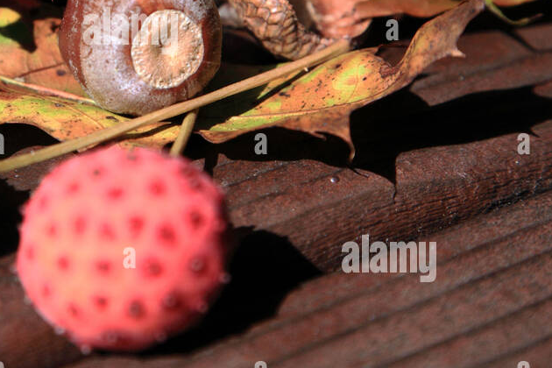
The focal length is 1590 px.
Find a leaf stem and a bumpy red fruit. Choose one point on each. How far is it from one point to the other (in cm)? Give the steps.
Leaf stem: at (152, 118), depth ≈ 17.3 cm
Bumpy red fruit: at (123, 247), depth ≈ 15.3 cm
Offset in the image plane ≈ 1.2 cm
Depth offset = 17.3 - 15.3 = 2.0 cm
Total distance = sqrt(offset in the image plane^2 + depth offset^2) = sqrt(1.2^2 + 2.0^2) = 2.3 cm
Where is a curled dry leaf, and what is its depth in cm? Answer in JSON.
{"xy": [59, 103], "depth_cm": 18.2}
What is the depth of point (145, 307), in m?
0.150
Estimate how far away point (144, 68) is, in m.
0.174
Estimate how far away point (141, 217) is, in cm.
15.3
